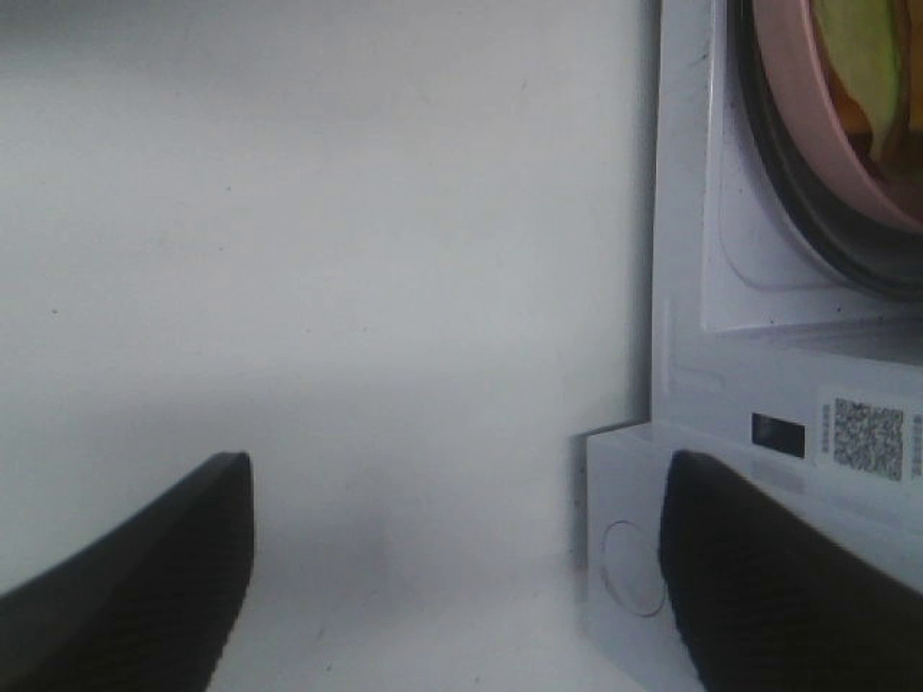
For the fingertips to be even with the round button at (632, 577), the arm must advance 12.6 cm.
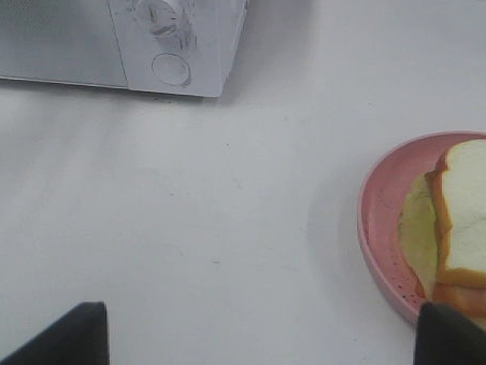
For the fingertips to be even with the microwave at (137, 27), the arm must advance 39.6 cm.
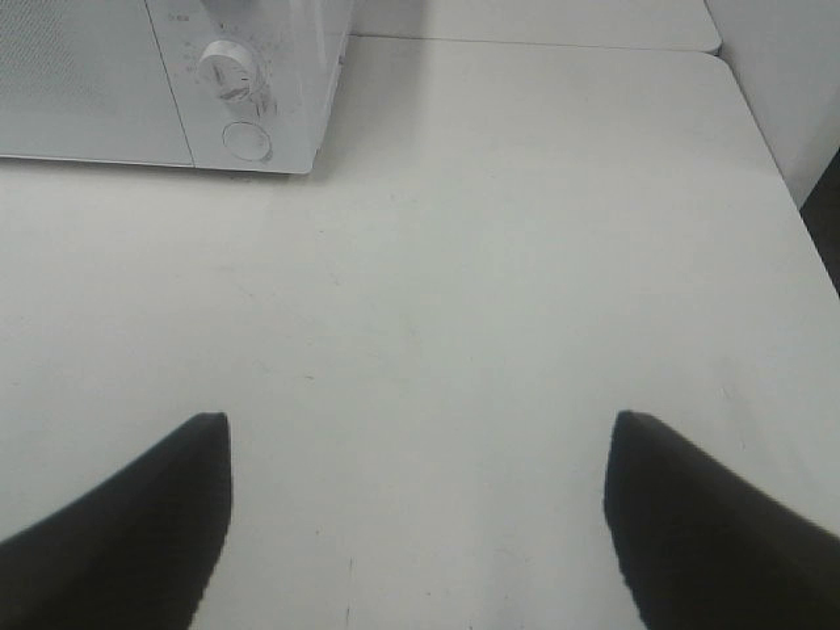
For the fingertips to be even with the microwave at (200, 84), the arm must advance 38.5 cm.
